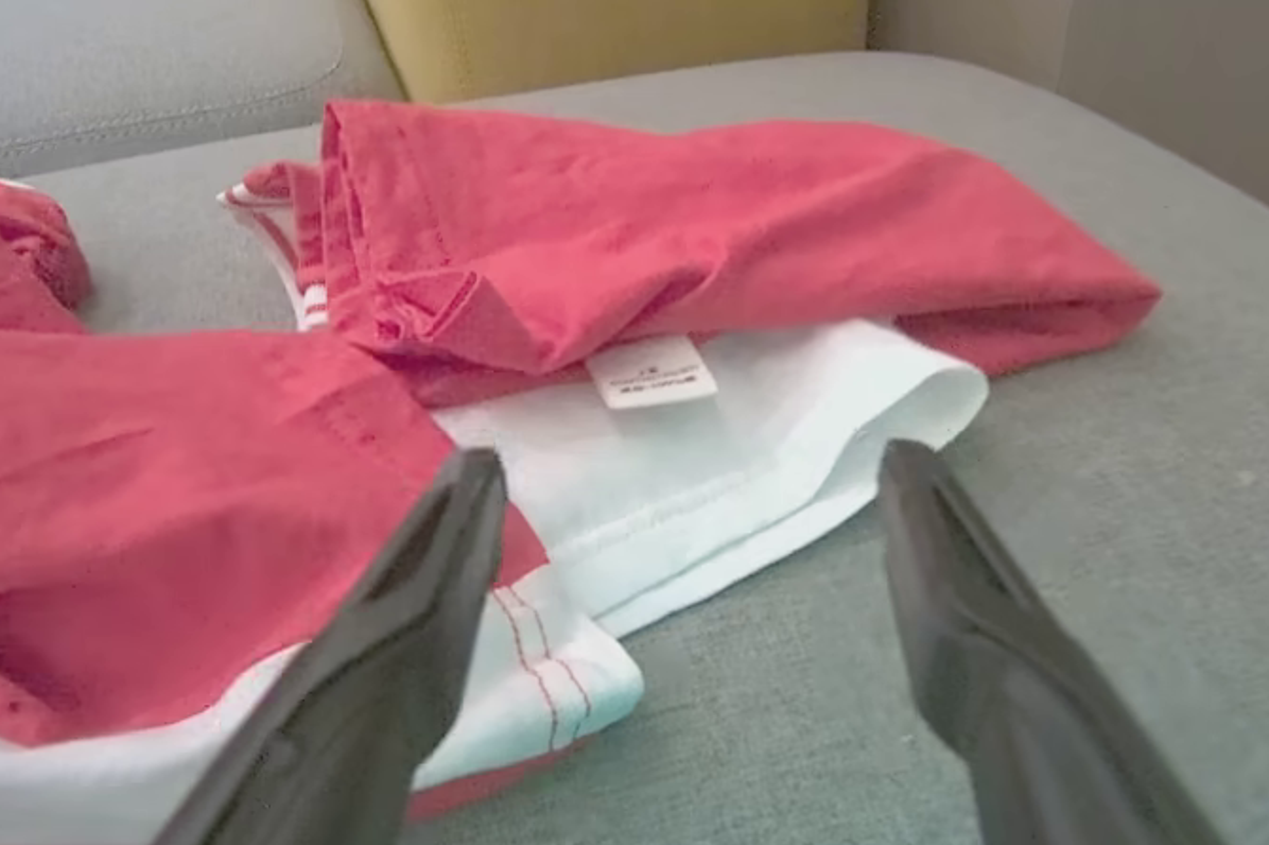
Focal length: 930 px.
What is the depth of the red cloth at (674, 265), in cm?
25.1
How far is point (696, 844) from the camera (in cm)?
15.8
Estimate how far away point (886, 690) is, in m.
0.18
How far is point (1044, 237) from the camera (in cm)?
25.3
